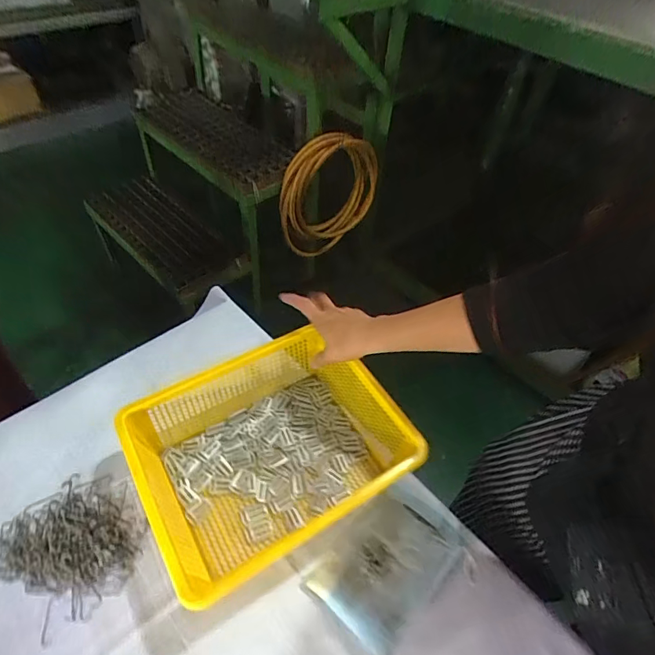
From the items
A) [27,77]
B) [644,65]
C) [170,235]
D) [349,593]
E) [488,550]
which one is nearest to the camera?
[349,593]

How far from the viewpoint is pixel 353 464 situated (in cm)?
59.6

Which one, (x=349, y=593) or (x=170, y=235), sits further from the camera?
(x=170, y=235)

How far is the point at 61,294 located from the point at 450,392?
1465 millimetres

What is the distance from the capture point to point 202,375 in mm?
562

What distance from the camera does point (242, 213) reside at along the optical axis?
131.5cm

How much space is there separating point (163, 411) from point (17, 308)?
1.37m

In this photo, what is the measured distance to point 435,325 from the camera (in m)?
0.48

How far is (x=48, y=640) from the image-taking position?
17.93 inches

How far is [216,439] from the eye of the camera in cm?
59.8

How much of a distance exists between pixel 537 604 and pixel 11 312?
1.82 m

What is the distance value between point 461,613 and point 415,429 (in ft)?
0.68

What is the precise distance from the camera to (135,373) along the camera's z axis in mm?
692

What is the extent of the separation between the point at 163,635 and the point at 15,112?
2514mm

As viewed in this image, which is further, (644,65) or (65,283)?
(65,283)

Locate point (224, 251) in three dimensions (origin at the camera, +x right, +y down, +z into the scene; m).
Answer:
(-0.353, -0.260, 1.482)

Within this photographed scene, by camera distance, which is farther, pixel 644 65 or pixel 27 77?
pixel 27 77

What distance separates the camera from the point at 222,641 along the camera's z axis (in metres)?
0.46

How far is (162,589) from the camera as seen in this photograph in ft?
1.61

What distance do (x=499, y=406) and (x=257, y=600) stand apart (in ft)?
3.38

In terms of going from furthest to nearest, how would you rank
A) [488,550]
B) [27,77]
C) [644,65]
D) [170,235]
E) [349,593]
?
[27,77] → [170,235] → [644,65] → [488,550] → [349,593]

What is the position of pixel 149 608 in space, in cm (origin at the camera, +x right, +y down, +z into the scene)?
(-19.5, 30.9, 47.8)

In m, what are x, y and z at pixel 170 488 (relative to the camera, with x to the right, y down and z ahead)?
(-0.200, 0.205, 0.555)
